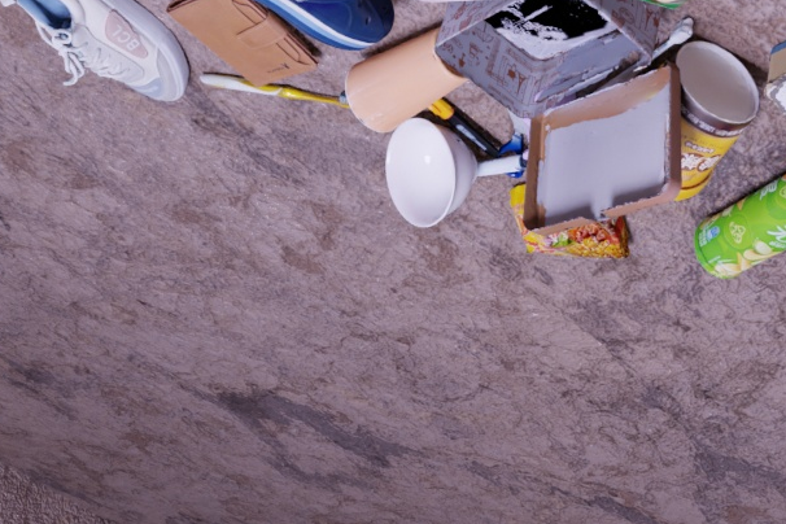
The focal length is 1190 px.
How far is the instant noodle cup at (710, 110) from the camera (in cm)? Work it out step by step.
Edges: (692, 39), (697, 193)
Actual size ≈ 14.3 cm
Size in pixels = √((697 − 692)² + (193 − 39)²) = 154 px
Depth = focal length × actual size / size in pixels = 1190 × 14.3 / 154 = 110.5 cm
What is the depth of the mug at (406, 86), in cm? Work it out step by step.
Edges: (350, 110), (442, 61)
Actual size ≈ 10.3 cm
Size in pixels = √((442 − 350)² + (110 − 61)²) = 104 px
Depth = focal length × actual size / size in pixels = 1190 × 10.3 / 104 = 117.9 cm
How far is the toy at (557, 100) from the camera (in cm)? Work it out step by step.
Edges: (591, 83), (523, 156)
Actual size ≈ 10.2 cm
Size in pixels = √((591 − 523)² + (156 − 83)²) = 100 px
Depth = focal length × actual size / size in pixels = 1190 × 10.2 / 100 = 121.4 cm
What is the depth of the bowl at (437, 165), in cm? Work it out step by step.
Edges: (425, 118), (425, 228)
Actual size ≈ 12.0 cm
Size in pixels = 228 − 118 = 110 px
Depth = focal length × actual size / size in pixels = 1190 × 12.0 / 110 = 129.8 cm
